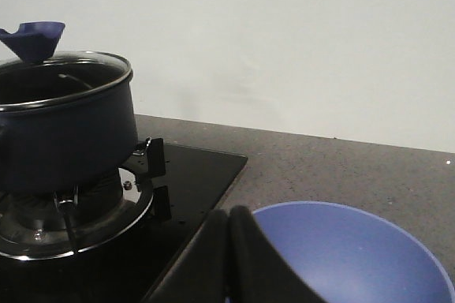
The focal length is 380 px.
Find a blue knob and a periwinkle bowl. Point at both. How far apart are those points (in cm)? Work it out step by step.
Blue knob: pixel (30, 39), depth ≈ 35.7 cm
Periwinkle bowl: pixel (354, 270), depth ≈ 30.2 cm
Difference in the image plane ≈ 34.0 cm
Depth difference = 35.7 - 30.2 = 5.5 cm
Distance = √(difference in the image plane² + depth difference²) = √(34.0² + 5.5²) = 34.4 cm
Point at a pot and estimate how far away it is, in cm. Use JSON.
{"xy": [50, 136], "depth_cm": 32.5}
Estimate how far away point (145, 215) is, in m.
0.414
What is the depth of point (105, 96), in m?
0.347
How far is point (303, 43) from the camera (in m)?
0.549
